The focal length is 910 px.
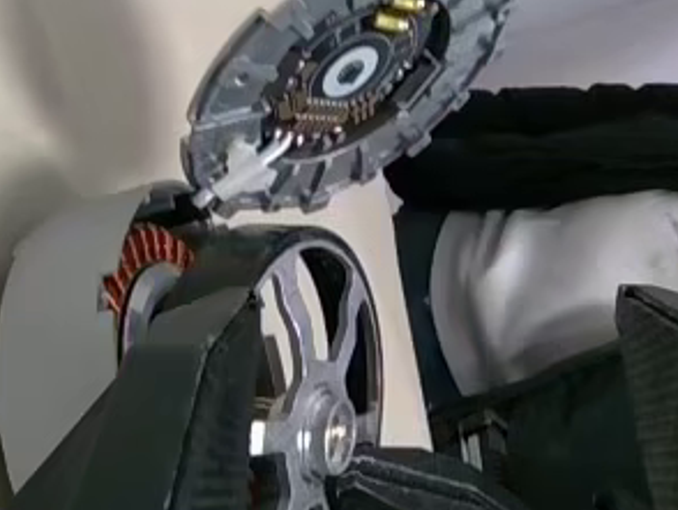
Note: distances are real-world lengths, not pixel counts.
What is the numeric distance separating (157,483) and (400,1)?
0.487 ft

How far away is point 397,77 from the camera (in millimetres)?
222

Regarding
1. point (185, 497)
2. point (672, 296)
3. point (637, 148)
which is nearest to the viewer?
point (185, 497)

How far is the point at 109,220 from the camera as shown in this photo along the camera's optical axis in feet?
0.59

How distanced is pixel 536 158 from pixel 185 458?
847 mm

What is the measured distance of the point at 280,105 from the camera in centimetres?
20.3

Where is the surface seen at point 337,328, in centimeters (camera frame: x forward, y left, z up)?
(21.6, 0.0, -1.7)

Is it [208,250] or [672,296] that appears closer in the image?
[672,296]

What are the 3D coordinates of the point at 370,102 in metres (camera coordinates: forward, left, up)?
(0.225, -0.008, 0.038)

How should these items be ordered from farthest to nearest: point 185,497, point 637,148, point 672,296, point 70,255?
1. point 637,148
2. point 70,255
3. point 672,296
4. point 185,497

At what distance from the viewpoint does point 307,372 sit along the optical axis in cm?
19.8

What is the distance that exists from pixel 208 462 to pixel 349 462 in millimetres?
120

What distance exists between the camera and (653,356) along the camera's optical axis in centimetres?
9.9

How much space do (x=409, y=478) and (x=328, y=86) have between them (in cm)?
9.0

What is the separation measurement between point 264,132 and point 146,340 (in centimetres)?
12.7

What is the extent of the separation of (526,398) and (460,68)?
660 millimetres

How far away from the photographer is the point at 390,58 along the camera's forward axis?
0.702ft

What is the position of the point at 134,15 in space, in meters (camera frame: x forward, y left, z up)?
(0.273, 0.062, 0.073)

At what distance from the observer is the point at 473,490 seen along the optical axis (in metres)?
0.20

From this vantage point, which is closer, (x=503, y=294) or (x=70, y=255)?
(x=70, y=255)

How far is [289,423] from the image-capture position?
7.47 inches

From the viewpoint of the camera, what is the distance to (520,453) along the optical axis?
0.83m

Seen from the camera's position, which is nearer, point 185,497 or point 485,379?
point 185,497
